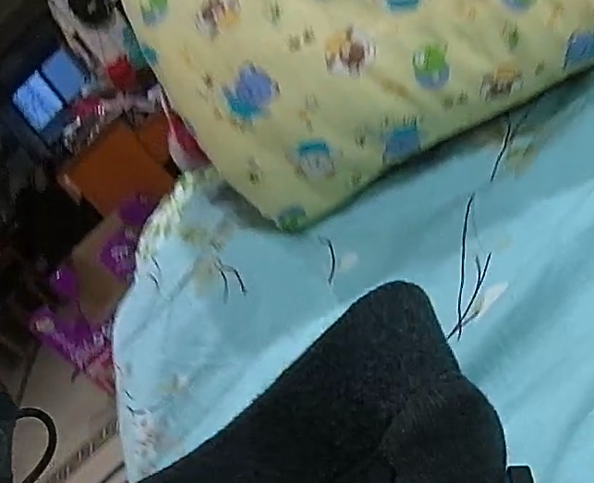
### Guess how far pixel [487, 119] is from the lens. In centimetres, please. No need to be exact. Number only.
40

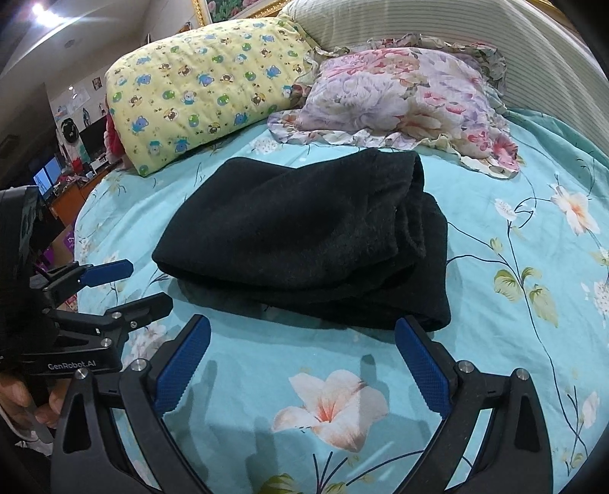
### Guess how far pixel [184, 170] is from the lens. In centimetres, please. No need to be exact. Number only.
40

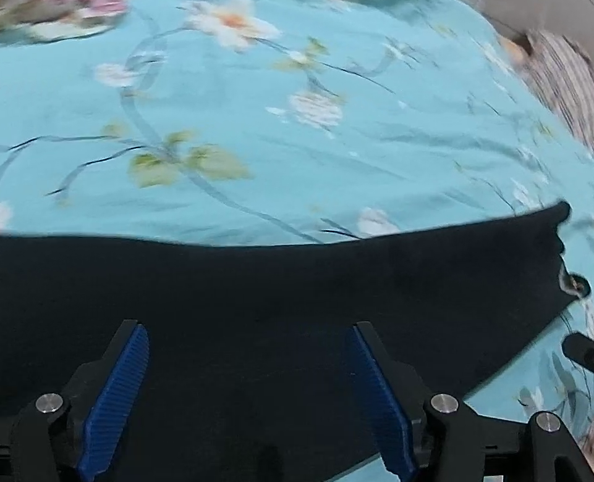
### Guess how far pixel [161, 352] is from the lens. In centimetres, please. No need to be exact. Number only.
17

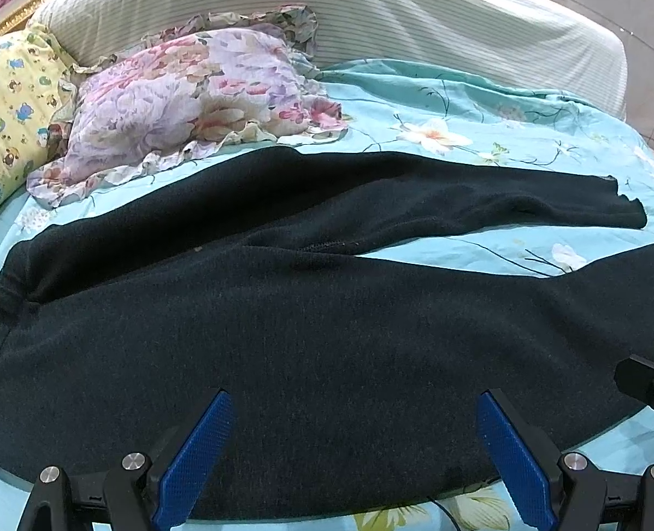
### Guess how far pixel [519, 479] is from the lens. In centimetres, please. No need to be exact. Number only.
6

